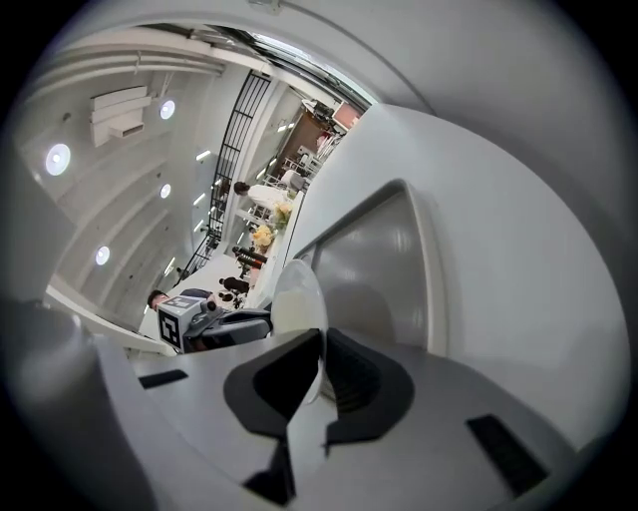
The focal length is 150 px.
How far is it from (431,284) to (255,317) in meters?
0.233

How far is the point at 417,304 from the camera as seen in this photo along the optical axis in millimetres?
100

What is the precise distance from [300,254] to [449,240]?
0.305m

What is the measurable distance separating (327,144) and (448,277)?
4324 mm

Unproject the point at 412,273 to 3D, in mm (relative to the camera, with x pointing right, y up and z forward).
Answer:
(76, -16, 115)

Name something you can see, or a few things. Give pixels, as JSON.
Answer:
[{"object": "plate", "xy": [298, 300]}]

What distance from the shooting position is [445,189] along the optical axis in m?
0.119

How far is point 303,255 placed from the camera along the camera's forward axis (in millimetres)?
352

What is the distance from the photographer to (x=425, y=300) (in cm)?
9.2

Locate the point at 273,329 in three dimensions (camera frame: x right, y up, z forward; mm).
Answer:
(-66, -102, 187)

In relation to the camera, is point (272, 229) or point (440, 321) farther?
point (272, 229)

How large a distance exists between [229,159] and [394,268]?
6281 mm

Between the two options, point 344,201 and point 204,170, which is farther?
point 204,170

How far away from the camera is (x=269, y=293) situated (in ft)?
1.673

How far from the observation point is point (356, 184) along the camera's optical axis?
31.4 cm

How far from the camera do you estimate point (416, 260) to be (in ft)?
0.381

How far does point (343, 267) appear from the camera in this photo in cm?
21.1

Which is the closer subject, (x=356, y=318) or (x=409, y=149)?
(x=356, y=318)
